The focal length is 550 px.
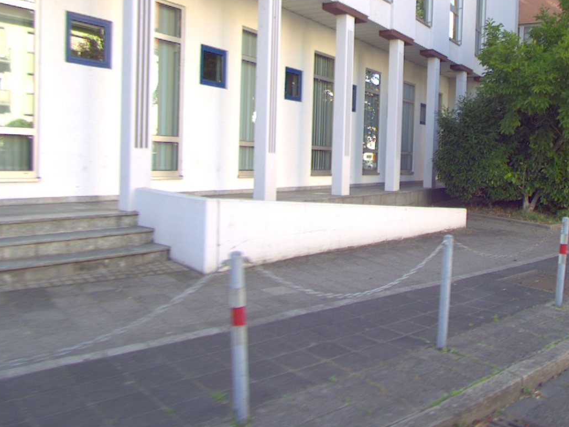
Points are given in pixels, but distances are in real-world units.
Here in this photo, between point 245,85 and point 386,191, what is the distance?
3.81 m

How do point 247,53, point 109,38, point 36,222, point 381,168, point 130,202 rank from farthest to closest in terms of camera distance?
point 381,168
point 247,53
point 109,38
point 130,202
point 36,222

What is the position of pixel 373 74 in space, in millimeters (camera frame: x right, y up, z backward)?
(2437, 3655, -14587)

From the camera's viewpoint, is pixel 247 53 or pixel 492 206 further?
pixel 492 206

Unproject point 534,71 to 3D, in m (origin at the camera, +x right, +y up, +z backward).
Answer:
(4.96, 2.71, -10.16)

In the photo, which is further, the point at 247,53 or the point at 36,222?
the point at 247,53

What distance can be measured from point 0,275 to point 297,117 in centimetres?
732

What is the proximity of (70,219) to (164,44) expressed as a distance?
12.3ft

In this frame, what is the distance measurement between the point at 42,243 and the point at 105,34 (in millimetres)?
3456

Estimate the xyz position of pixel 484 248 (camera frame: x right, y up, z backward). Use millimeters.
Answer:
(3249, -560, -8546)

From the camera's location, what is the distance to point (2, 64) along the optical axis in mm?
7401

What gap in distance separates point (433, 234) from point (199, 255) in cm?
479

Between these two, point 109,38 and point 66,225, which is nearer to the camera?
point 66,225

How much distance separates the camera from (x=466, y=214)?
42.0 ft

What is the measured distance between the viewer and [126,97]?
23.1 ft

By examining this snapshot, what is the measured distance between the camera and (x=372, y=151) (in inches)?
584

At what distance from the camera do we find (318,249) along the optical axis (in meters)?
7.52

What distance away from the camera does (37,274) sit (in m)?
5.66

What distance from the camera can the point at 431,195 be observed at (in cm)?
1420

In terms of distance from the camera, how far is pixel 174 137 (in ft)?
30.2

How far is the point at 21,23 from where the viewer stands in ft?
24.7

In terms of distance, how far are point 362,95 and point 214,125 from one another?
5.33m

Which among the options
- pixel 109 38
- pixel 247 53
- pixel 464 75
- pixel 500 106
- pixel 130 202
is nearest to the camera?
pixel 130 202
